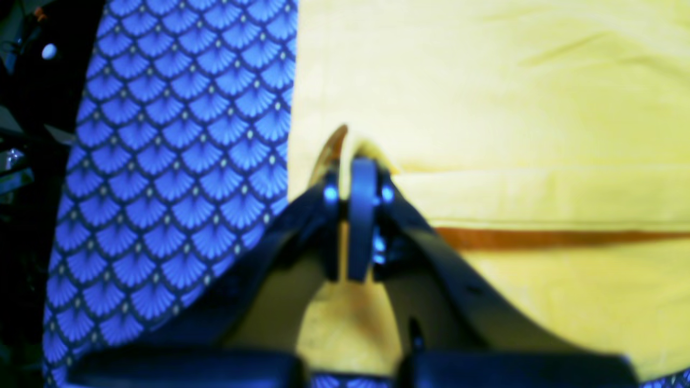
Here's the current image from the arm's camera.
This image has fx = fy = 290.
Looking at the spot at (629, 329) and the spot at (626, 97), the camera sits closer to the spot at (629, 329).
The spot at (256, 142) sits 0.206 meters from the camera.
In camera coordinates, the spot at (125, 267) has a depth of 0.205 meters.
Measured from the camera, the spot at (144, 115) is 0.232 meters away.
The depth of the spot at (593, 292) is 0.148 meters.
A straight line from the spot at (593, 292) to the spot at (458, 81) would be 0.141 meters long.
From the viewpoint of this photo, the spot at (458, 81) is 0.189 meters away.
